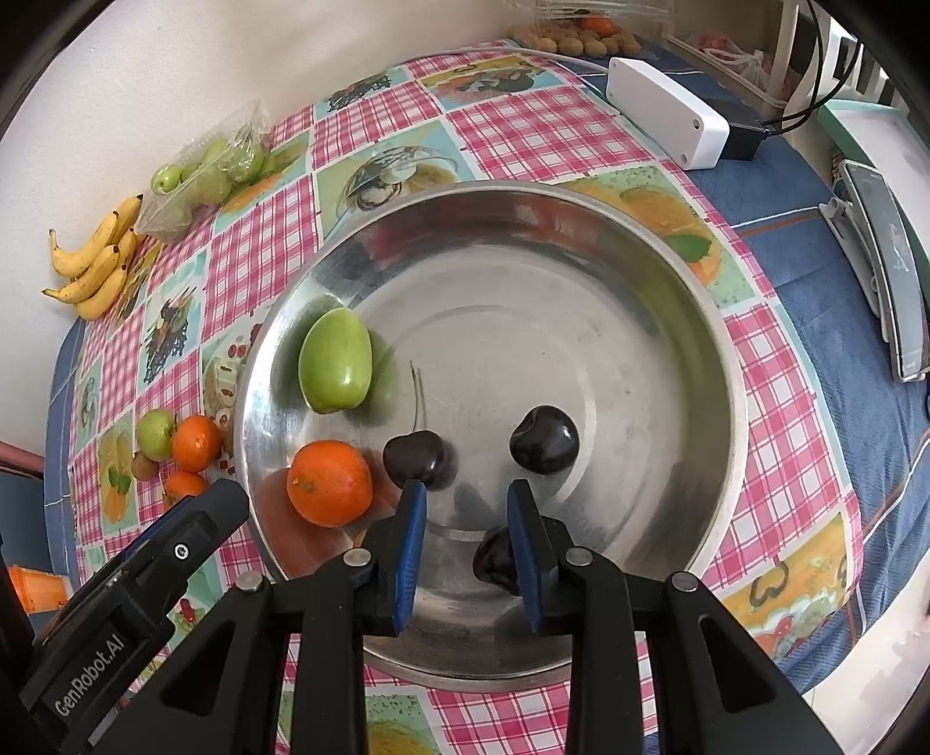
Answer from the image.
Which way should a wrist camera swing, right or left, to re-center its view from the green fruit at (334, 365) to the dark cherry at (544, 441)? right
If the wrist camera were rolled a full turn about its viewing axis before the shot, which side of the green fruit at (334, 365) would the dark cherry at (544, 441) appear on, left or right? right
